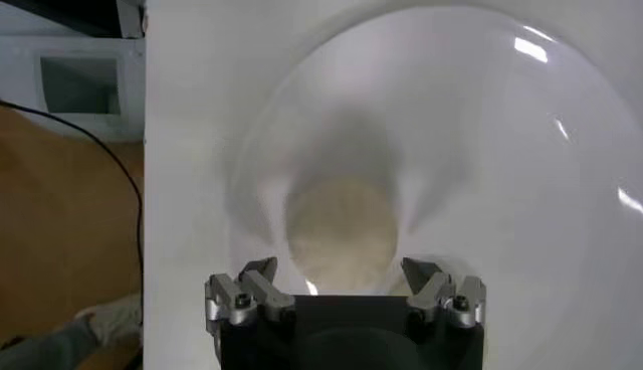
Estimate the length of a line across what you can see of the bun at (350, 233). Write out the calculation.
Physical size ≈ 8.4 cm
Edge pixels: (286, 233), (397, 233)
Size in pixels = 397 − 286 = 111 px
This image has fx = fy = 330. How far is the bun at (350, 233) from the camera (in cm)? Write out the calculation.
Depth = focal length × physical size / size in pixels = 330 × 8.4 / 111 = 25.0 cm
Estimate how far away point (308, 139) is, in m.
0.24
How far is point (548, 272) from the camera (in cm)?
26.2
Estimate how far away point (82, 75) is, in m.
0.80
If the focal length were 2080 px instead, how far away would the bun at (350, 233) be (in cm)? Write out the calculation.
Depth = focal length × physical size / size in pixels = 2080 × 8.4 / 111 = 157.4 cm
